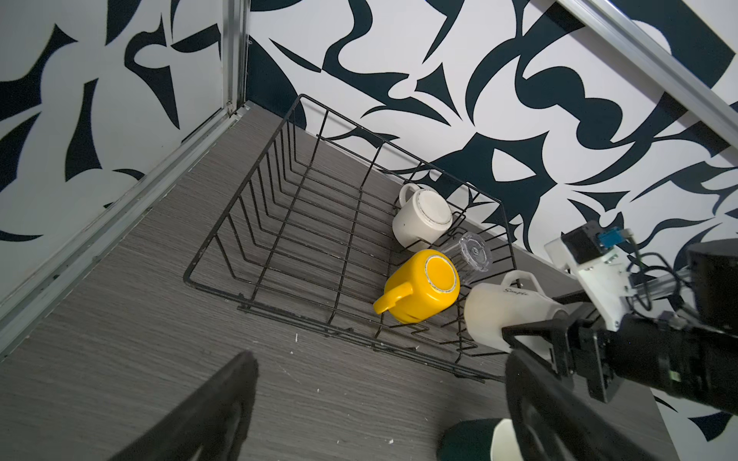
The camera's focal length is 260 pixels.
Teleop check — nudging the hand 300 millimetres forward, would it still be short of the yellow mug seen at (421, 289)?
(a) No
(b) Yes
(a)
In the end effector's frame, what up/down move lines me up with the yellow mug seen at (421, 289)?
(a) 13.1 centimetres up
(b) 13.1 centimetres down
(b)
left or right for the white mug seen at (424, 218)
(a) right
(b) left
(a)
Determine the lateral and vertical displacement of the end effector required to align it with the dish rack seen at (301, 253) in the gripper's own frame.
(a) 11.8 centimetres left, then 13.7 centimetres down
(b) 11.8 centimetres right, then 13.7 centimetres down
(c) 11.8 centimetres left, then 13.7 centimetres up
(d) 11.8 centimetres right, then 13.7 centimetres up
(a)
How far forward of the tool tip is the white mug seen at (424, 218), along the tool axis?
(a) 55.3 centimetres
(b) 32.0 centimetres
(b)
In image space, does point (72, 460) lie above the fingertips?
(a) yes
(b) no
(b)
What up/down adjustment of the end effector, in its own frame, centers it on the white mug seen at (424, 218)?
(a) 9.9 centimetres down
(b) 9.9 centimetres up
(a)
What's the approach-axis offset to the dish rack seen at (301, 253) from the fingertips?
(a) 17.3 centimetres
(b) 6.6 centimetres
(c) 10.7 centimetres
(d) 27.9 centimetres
(d)
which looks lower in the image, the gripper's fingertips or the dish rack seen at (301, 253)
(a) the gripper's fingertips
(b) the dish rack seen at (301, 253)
(a)
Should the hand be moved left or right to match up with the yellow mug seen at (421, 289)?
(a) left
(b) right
(b)
